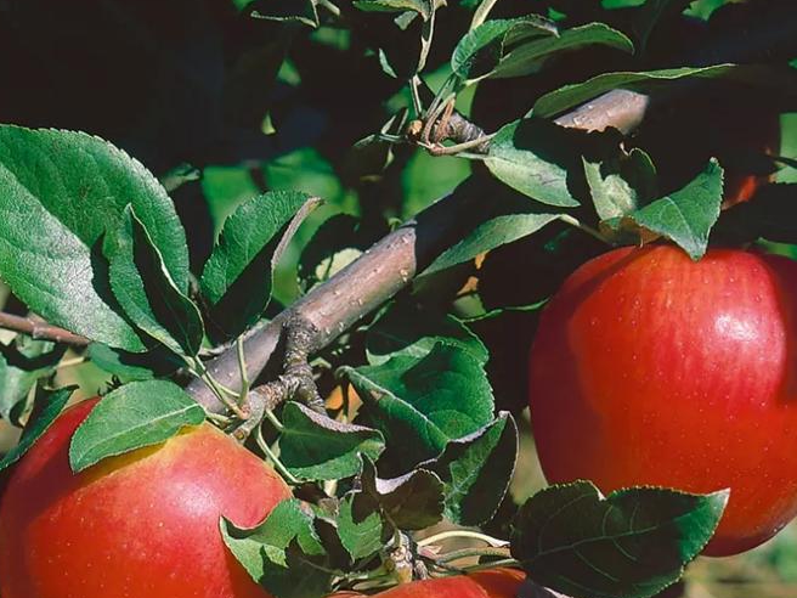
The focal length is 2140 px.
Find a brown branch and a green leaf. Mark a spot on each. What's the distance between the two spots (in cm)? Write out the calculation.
Brown branch: at (388, 265), depth: about 50.6 cm
Green leaf: at (63, 220), depth: about 47.6 cm
Difference in the image plane: about 7.4 cm
Depth difference = 50.6 - 47.6 = 3.0 cm
Distance = sqrt(difference in the image plane^2 + depth difference^2) = sqrt(7.4^2 + 3.0^2) = 8.0 cm
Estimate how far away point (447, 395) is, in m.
0.48
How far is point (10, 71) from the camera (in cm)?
58.0
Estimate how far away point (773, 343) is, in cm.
47.3
